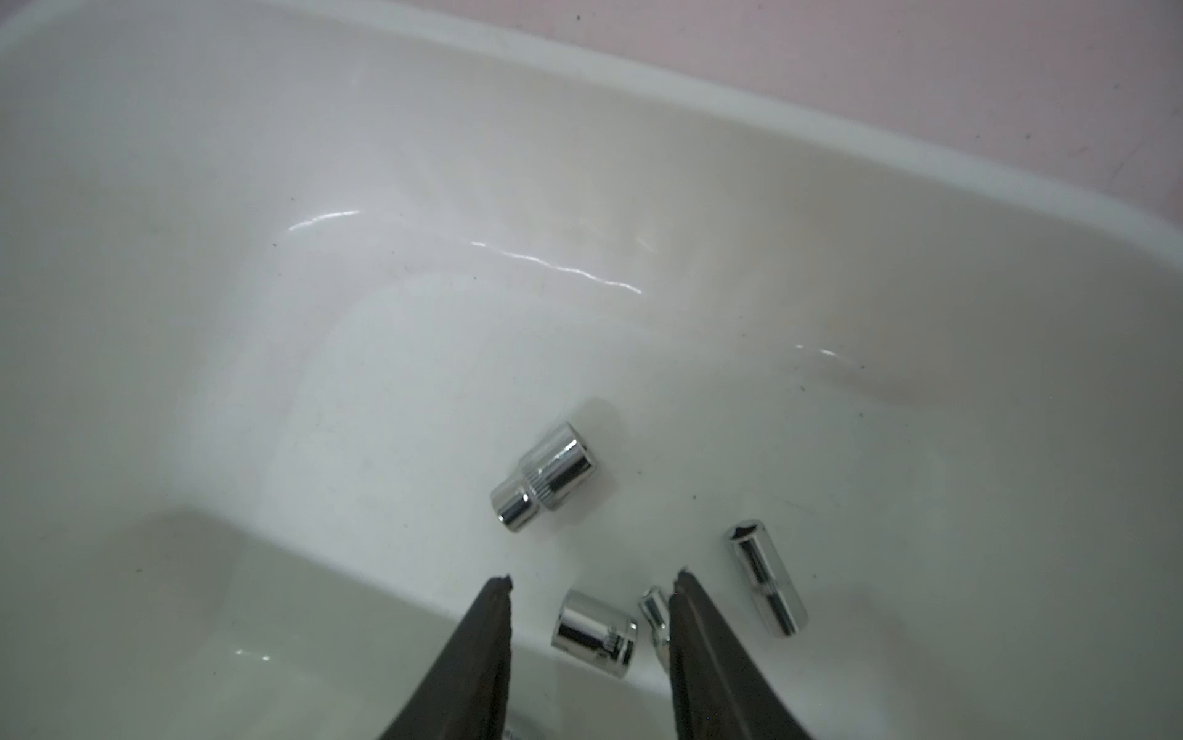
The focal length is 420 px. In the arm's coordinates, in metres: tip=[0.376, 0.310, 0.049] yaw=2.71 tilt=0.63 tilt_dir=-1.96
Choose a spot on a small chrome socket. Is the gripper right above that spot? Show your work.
Small chrome socket: pixel (774, 594)
Going straight down, the gripper lands at: (589, 565)
Gap right in the image ~ 0.053 m
Gap up in the image ~ -0.007 m
Image right, in the arm's axes = (cos(yaw), sin(yaw)) = (cos(2.71), sin(2.71)) = (-0.908, 0.418)
Image up, in the arm's axes = (-sin(yaw), cos(yaw)) = (-0.418, -0.908)
Move = gap right * image right + gap up * image up = 0.053 * (-0.908, 0.418) + (-0.007) * (-0.418, -0.908) = (-0.045, 0.029) m
New position = tip + move = (0.376, 0.310) + (-0.045, 0.029) = (0.331, 0.339) m
Distance to move = sqrt((-0.045)**2 + 0.029**2) = 0.054 m
Lined up (within 0.02 m)? 0.054 >= 0.02, so no
